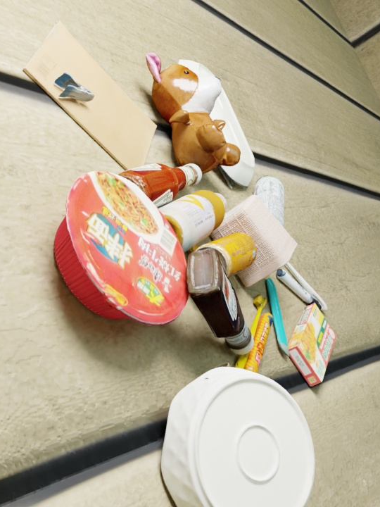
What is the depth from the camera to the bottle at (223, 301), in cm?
84.1
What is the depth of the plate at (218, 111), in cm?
120.1
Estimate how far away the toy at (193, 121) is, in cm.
104.5
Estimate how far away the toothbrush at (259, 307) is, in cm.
96.9
